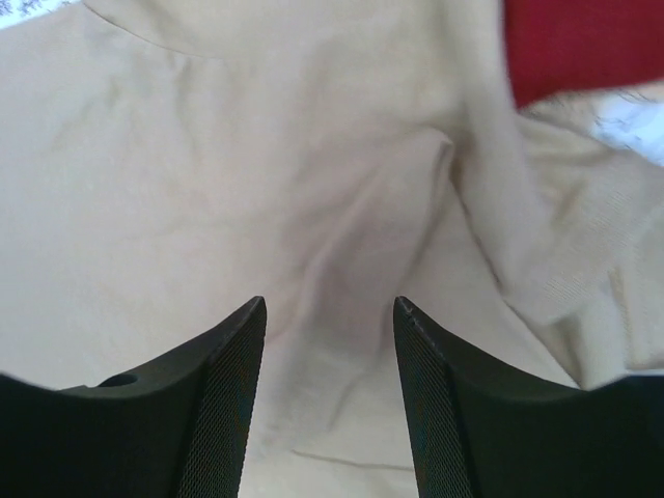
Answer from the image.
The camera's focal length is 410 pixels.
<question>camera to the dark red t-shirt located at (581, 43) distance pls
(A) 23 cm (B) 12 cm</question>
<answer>(B) 12 cm</answer>
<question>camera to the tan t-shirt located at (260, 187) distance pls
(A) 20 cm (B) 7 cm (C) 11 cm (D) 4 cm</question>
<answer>(A) 20 cm</answer>
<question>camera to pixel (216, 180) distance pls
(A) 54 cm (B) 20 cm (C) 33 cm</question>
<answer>(B) 20 cm</answer>
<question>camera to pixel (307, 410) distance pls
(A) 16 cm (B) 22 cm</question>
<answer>(B) 22 cm</answer>
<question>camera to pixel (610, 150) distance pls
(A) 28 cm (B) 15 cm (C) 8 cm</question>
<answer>(B) 15 cm</answer>
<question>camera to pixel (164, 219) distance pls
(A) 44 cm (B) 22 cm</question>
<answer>(B) 22 cm</answer>
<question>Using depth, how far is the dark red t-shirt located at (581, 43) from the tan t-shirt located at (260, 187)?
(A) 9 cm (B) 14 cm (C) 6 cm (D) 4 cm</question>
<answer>(B) 14 cm</answer>
